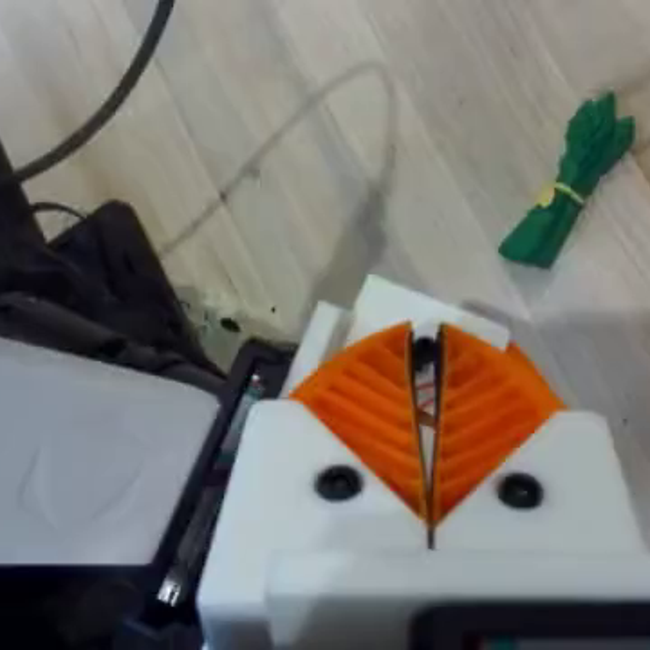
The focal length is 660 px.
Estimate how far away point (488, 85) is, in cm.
38.8
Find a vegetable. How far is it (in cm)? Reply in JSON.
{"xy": [567, 183], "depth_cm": 35.4}
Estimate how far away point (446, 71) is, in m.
0.394
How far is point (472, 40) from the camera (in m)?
0.391
